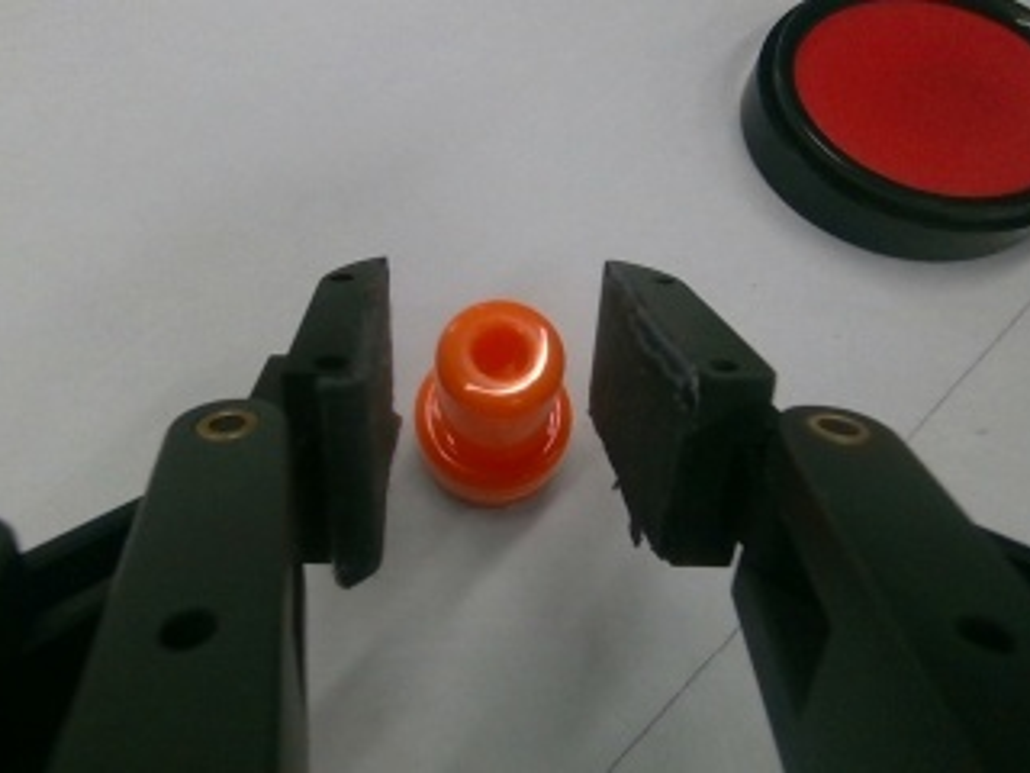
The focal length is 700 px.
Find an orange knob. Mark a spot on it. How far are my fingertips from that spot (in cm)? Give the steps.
Where the fingertips would meet: at (478, 356), depth ~ 10.8 cm
Orange knob: at (490, 410), depth ~ 9.3 cm
Forward = object depth - fingertip depth = 9.3 - 10.8 = -1.5 cm
Right of the fingertips ~ 0.1 cm
Down from the fingertips ~ 0.8 cm
Total distance = sqrt(forward**2 + right**2 + down**2) = sqrt((-1.5)**2 + 0.1**2 + 0.8**2) = 1.7 cm
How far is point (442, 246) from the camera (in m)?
0.142
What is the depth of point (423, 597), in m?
0.115
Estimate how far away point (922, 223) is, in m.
0.131
